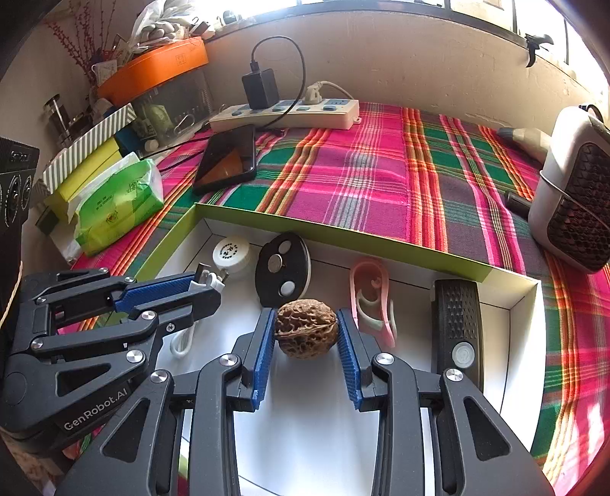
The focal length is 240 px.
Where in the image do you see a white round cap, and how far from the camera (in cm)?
(231,253), 14.8 cm

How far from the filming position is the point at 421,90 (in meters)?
0.314

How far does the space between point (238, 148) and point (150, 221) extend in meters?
0.141

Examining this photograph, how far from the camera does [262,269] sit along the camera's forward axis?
144mm

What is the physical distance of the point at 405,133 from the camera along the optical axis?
0.871ft

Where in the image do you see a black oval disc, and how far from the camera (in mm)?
(282,268), 133 mm

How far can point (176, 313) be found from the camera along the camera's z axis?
4.02 inches

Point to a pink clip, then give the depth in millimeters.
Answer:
[371, 297], 121 millimeters

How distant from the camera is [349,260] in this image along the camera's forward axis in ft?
0.457

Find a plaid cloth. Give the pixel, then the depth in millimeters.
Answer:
(362,171), 212 millimeters

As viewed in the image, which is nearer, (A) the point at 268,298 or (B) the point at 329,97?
(A) the point at 268,298

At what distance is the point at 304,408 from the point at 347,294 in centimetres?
7.1

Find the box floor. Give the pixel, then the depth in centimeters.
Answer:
[305, 419], 9.8 centimeters

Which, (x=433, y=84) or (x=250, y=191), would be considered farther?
(x=433, y=84)

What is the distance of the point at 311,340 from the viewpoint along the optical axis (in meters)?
0.100

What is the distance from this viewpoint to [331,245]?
13.7 cm

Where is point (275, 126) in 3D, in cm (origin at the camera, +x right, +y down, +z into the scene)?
(-4.2, -19.6, 31.5)

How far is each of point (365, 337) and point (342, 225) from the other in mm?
99

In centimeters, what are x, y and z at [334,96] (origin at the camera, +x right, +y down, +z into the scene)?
(5.6, -28.6, 34.8)

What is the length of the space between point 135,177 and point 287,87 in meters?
0.364

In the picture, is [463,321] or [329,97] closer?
[463,321]

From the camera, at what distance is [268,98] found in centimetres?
31.1

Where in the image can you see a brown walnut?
(305,329)
